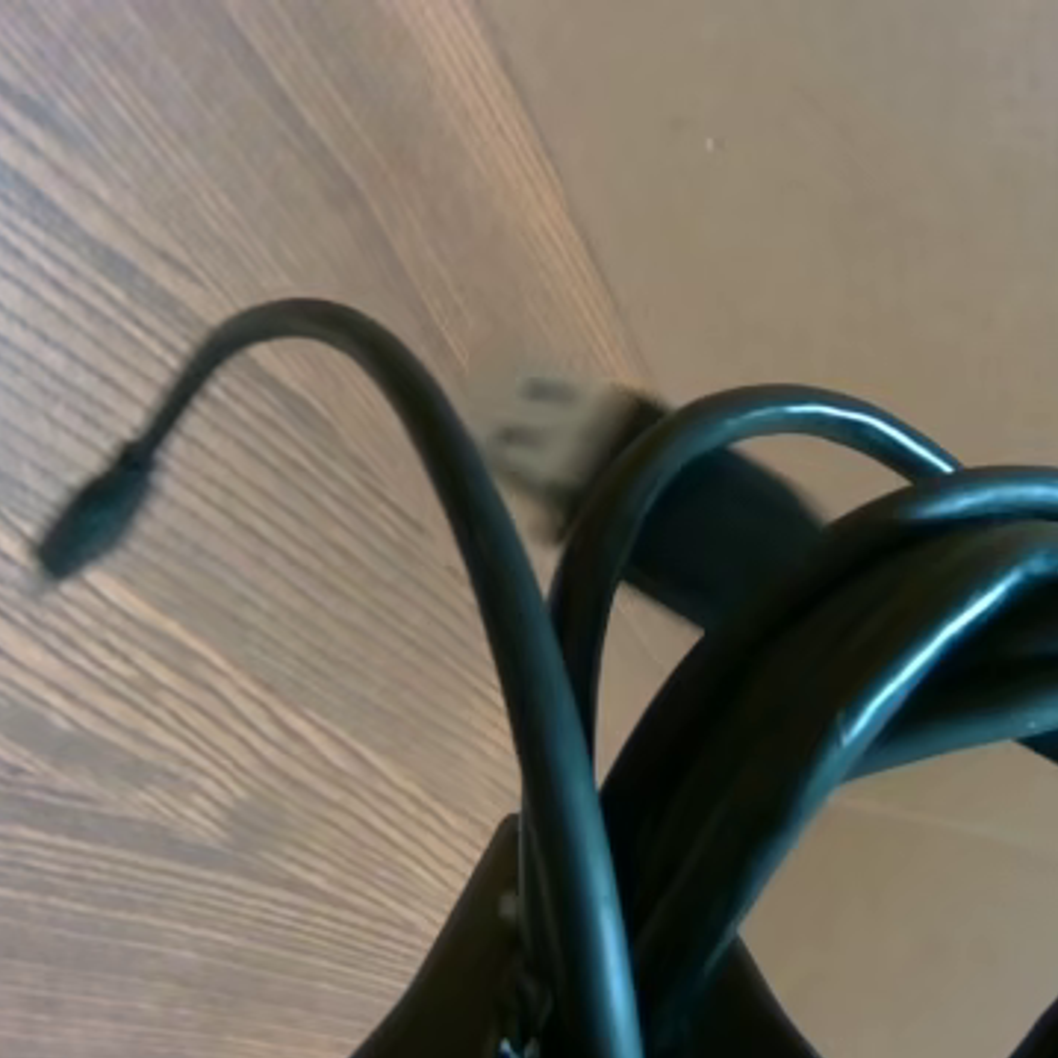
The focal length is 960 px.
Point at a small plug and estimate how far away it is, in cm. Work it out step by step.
Pixel: (83, 534)
Opposite edges: (46, 577), (150, 456)
Apparent size = √((150 - 46)² + (577 - 456)²) = 160 px
True size ≈ 5.9 cm
Distance from the camera = focal length × true size / apparent size = 960 × 5.9 / 160 = 35.4 cm
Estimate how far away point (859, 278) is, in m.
0.619
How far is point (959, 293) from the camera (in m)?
0.602
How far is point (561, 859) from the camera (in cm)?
6.6
